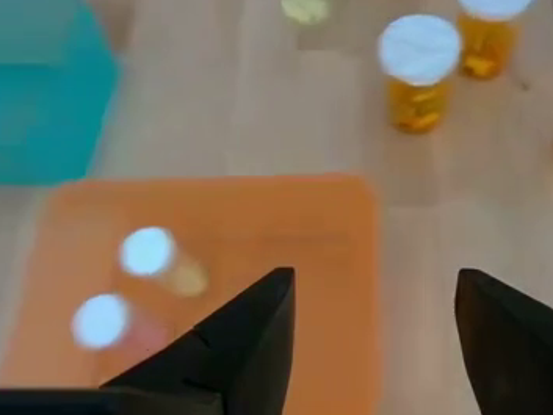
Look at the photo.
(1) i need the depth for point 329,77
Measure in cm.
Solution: 37 centimetres
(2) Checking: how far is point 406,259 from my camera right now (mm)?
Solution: 306 millimetres
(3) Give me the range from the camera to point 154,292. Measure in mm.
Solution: 334 millimetres
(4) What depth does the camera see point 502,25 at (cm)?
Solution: 29 centimetres
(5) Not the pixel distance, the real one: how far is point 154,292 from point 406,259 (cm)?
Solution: 16 centimetres
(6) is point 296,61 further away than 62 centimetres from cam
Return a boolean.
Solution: false
